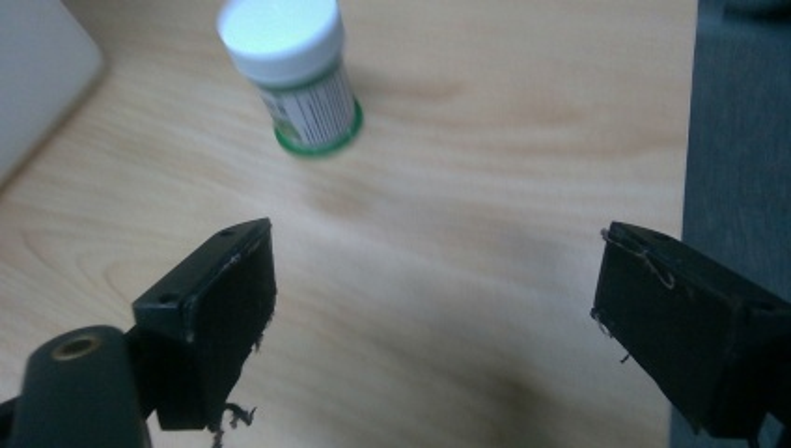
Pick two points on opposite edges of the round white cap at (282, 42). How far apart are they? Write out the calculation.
Actual size ≈ 3.8 cm
Edge pixels: (224, 42), (342, 42)
Apparent size = 342 - 224 = 118 px
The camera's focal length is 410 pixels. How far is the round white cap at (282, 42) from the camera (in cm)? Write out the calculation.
Distance from the camera = focal length · actual size / apparent size = 410 · 3.8 / 118 = 13.2 cm
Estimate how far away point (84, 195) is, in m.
0.176
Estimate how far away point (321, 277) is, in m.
0.147
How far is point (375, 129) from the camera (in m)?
0.177
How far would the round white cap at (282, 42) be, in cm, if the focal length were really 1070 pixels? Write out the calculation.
Distance from the camera = focal length · actual size / apparent size = 1070 · 3.8 / 118 = 34.5 cm
